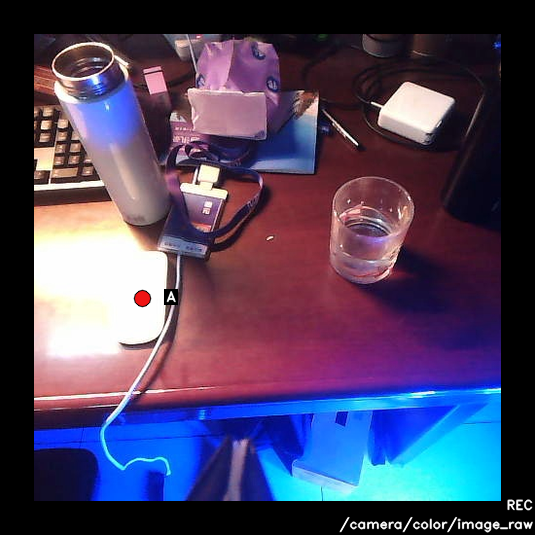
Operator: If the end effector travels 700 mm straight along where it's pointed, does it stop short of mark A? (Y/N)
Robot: N
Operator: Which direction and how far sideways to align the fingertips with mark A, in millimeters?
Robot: 146 mm left
